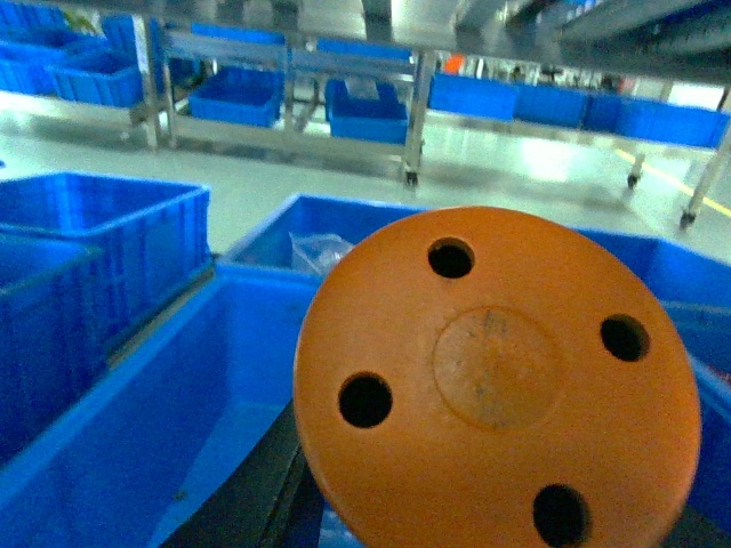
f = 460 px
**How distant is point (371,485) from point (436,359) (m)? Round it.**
about 0.02 m

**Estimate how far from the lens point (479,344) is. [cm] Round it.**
about 7 cm

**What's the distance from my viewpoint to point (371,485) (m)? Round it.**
about 0.06 m

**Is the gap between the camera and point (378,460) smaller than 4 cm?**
no

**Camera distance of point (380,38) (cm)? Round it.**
about 75 cm

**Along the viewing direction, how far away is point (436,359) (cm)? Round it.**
about 7 cm

